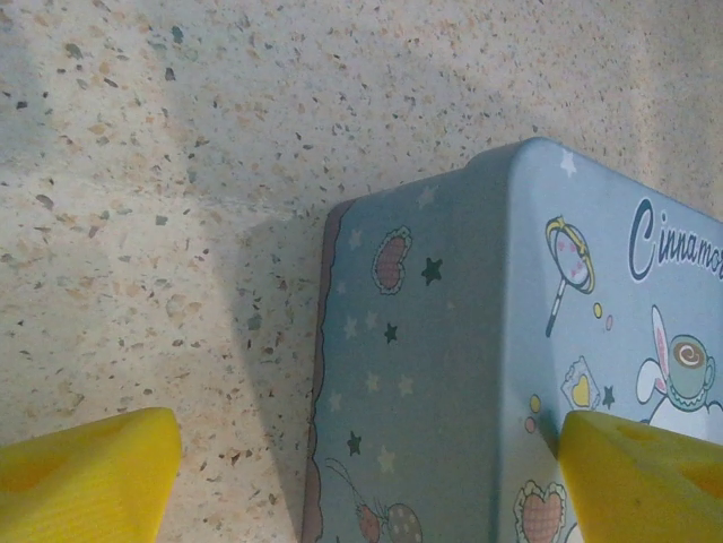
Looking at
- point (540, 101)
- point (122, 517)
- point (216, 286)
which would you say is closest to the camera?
point (122, 517)

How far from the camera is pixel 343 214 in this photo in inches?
5.36

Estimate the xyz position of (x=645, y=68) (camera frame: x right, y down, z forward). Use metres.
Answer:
(0.195, -0.139, 0.299)

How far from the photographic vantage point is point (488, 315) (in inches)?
3.41

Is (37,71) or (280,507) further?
(280,507)

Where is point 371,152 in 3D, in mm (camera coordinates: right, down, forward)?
(3, -43, 159)

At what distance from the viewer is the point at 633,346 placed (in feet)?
0.364

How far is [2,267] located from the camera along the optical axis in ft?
0.322

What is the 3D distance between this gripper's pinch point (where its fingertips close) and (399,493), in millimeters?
22

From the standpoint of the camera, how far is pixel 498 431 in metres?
0.083

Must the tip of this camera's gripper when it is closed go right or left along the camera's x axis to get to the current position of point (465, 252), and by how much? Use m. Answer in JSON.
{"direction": "right", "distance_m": 0.021}

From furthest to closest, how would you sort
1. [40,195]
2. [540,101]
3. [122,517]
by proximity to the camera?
1. [540,101]
2. [40,195]
3. [122,517]

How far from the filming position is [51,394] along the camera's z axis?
0.336ft

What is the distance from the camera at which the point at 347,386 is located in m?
0.124

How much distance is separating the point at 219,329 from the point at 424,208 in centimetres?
6.7

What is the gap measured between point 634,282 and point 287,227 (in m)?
0.098

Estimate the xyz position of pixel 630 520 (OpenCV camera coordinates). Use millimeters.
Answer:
(43, 40, 70)

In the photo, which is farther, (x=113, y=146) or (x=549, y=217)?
(x=113, y=146)

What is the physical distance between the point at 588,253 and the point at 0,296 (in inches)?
5.22

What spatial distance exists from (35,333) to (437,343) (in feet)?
0.304

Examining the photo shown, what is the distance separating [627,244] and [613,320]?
0.020 meters

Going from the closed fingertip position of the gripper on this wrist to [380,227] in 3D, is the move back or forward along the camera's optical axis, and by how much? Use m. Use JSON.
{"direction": "forward", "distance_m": 0.026}

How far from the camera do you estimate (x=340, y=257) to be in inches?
5.27

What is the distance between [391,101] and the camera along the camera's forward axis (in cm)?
16.5

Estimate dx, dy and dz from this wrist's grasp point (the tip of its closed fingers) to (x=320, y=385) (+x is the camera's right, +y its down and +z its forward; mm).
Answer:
(-14, 1, 44)

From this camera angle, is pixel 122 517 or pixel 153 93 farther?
pixel 153 93

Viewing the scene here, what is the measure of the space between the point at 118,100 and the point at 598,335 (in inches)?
5.20
